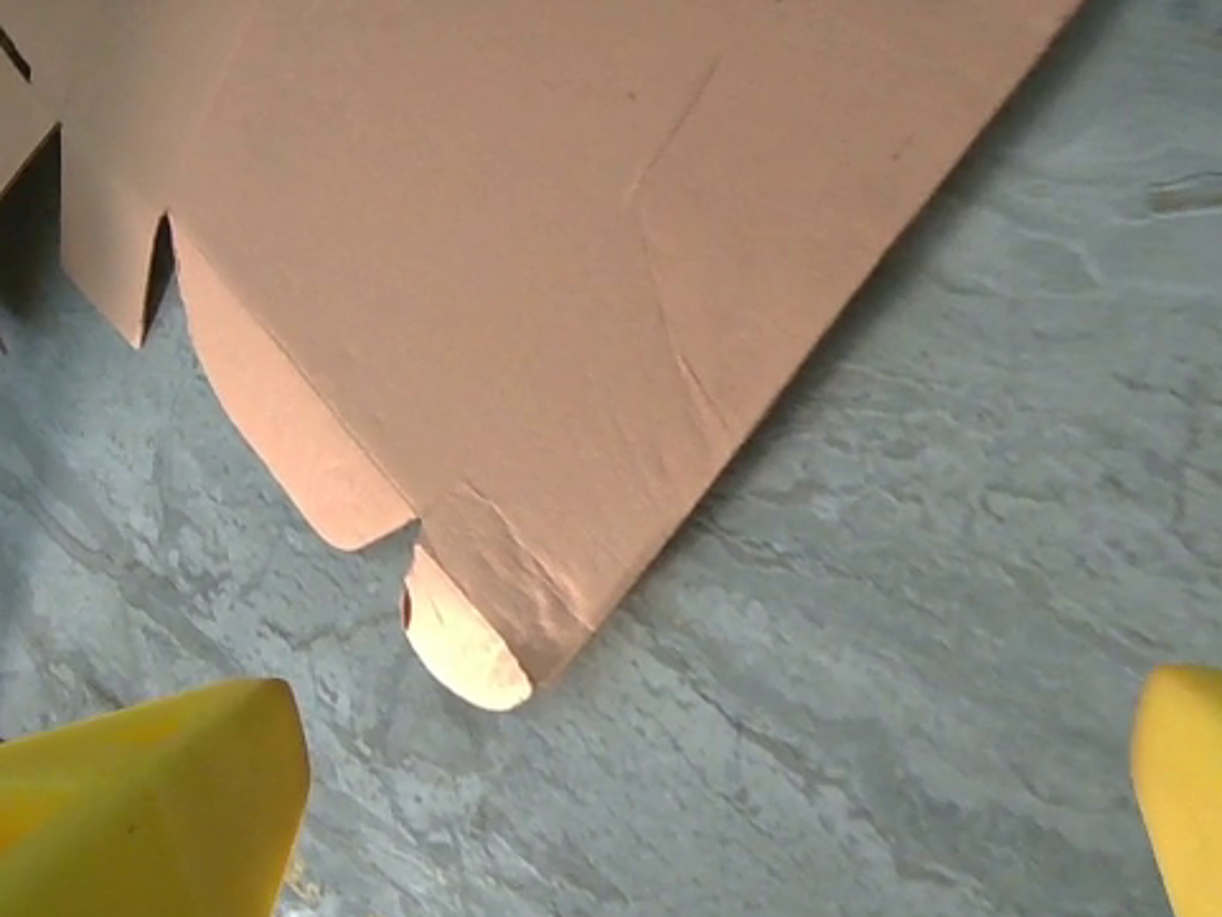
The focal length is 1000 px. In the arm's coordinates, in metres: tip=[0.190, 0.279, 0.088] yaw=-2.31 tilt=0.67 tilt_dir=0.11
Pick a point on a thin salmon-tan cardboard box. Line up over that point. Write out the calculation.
Thin salmon-tan cardboard box: pixel (529, 72)
Where the gripper would land: (952, 563)
Offset right in the picture ≈ -0.078 m
Offset up in the picture ≈ 0.087 m
Picture right, in the arm's axes = (cos(yaw), sin(yaw)) = (cos(-2.31), sin(-2.31)) = (-0.674, -0.739)
Picture up, in the arm's axes = (-sin(yaw), cos(yaw)) = (0.739, -0.674)
Move = offset right × picture right + offset up × picture up = -0.078 × (-0.674, -0.739) + 0.087 × (0.739, -0.674) = (0.117, -0.001) m
Target = tip + move = (0.190, 0.279) + (0.117, -0.001) = (0.307, 0.278) m
Distance to move = √(0.117² + (-0.001)²) = 0.117 m
Lined up before moving (within 0.02 m)? 0.117 ≥ 0.02, so no
